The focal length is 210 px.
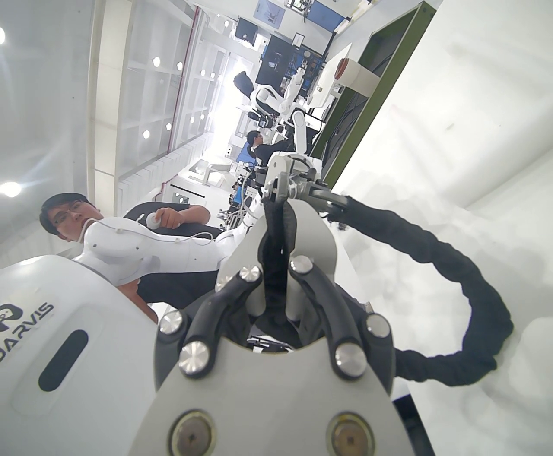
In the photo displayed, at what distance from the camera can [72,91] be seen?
295.9cm

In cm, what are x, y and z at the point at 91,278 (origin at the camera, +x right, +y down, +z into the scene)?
(-27.5, 8.6, 30.0)

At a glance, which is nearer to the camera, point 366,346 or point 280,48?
point 366,346

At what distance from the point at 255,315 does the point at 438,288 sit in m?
0.273

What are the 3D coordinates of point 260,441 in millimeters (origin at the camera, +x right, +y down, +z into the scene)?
(-3, 48, 42)

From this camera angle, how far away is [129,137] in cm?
454.1

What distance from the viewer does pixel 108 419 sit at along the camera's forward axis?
0.214 metres

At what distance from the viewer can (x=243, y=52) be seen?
5309mm

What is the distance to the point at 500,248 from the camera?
0.661ft

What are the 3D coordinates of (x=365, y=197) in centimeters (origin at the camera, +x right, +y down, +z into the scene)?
(20.5, -5.4, 45.9)

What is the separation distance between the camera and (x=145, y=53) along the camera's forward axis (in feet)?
13.007

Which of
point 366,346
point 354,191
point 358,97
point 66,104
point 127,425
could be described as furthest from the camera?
point 66,104

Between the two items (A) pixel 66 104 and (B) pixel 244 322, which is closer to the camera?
(B) pixel 244 322

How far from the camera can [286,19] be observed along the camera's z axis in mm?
4316

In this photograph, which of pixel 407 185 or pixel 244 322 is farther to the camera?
pixel 407 185

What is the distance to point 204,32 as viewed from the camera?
5.118 metres

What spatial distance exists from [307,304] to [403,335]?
28.0 centimetres

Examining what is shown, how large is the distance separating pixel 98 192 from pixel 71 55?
254.5 centimetres

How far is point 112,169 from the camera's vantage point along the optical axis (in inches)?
158.21

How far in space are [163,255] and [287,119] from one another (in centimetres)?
217.3

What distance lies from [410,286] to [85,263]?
1.801 feet

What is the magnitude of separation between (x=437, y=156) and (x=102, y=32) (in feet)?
15.813

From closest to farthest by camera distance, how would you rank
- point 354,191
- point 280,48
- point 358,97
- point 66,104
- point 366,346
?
1. point 366,346
2. point 354,191
3. point 358,97
4. point 66,104
5. point 280,48
